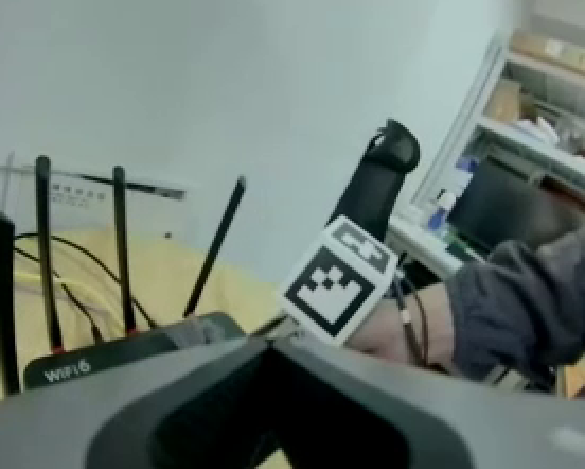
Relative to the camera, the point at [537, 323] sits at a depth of 21.6 cm.
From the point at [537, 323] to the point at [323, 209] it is 70.1 cm.
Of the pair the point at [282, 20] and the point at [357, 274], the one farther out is the point at [282, 20].
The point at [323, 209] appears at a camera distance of 89.5 cm.
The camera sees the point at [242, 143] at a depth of 60.5 cm.
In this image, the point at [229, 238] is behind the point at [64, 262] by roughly 34.7 cm.
